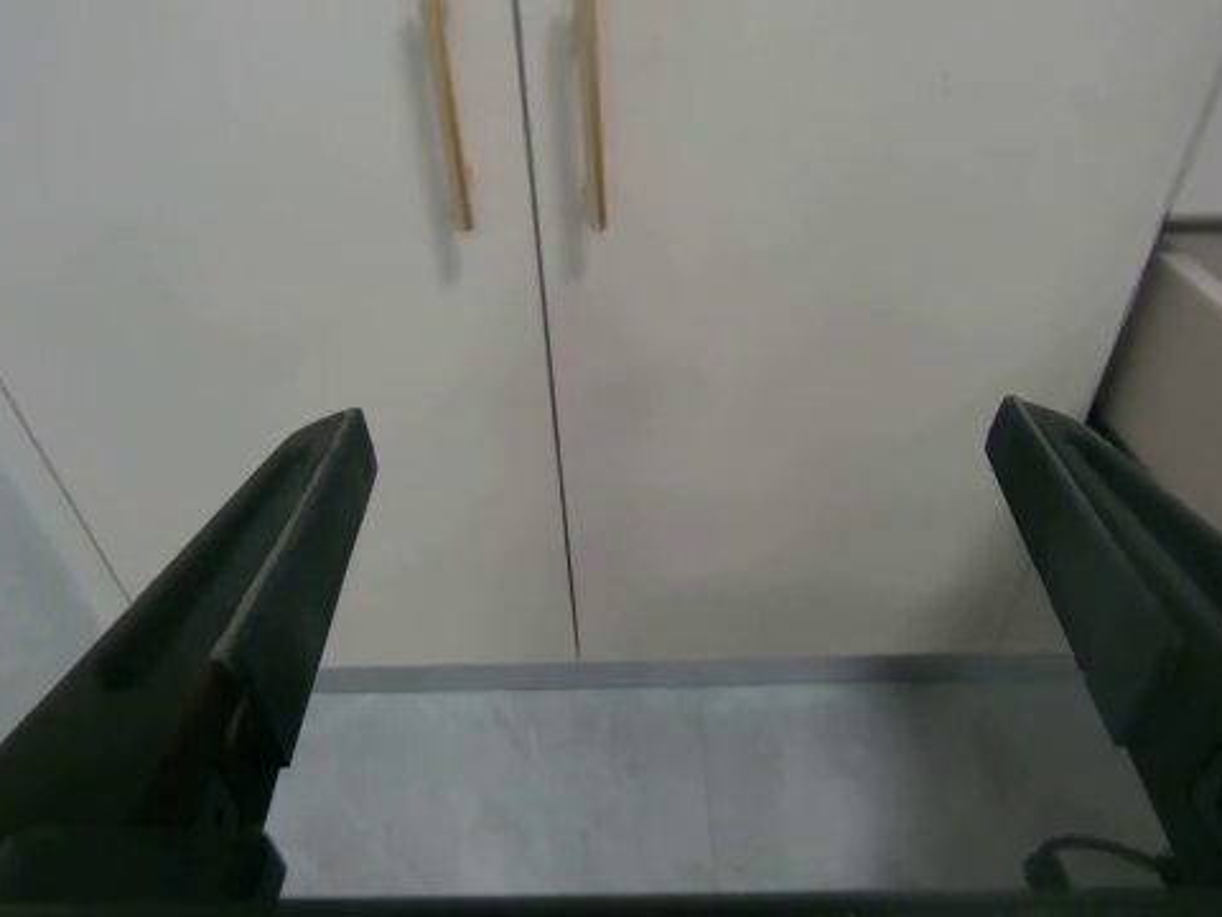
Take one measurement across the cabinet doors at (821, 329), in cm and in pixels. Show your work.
Actual size ≈ 40.2 cm
Opposite edges: (551, 329), (1116, 329)
Apparent size = 1116 − 551 = 565 px
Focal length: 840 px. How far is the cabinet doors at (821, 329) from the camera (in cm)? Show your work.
Distance from the camera = focal length × actual size ÷ apparent size = 840 × 40.2 ÷ 565 = 59.8 cm
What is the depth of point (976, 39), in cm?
47.2
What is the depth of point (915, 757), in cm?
84.0
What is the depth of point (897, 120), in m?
0.500
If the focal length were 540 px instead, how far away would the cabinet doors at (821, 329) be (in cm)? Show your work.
Distance from the camera = focal length × actual size ÷ apparent size = 540 × 40.2 ÷ 565 = 38.4 cm
